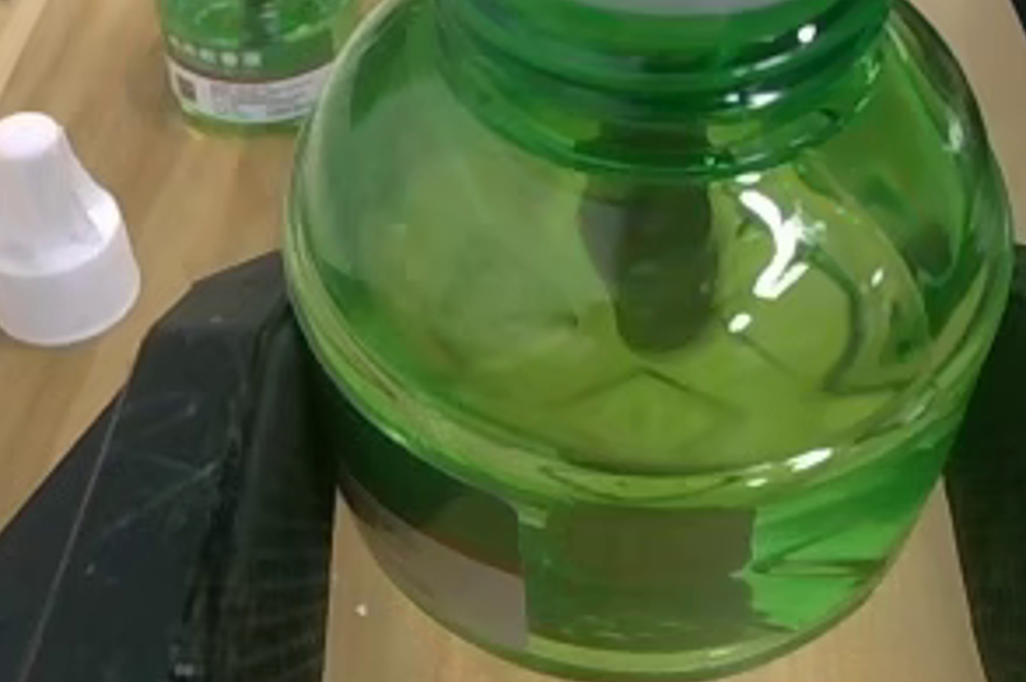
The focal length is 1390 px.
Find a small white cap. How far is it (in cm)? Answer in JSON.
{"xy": [47, 232], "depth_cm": 25.2}
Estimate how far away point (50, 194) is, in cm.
24.8
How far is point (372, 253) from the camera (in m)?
0.08
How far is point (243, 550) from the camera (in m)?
0.07
